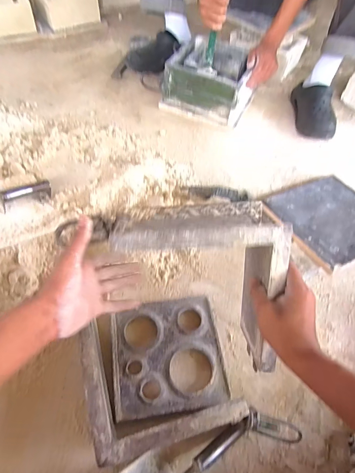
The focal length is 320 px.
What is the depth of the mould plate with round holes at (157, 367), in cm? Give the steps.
Edges: (112, 366), (220, 348)
Actual size ≈ 20.3 cm
Apparent size = sqrt((220 - 112)^2 + (366 - 348)^2) = 109 px
Distance = focal length * actual size / apparent size = 320 * 20.3 / 109 = 59.6 cm
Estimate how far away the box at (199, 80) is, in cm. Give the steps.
Edges: (164, 69), (253, 93)
Actual size ≈ 27.9 cm
Apparent size = sqrt((253 - 164)^2 + (93 - 69)^2) = 92 px
Distance = focal length * actual size / apparent size = 320 * 27.9 / 92 = 97.0 cm
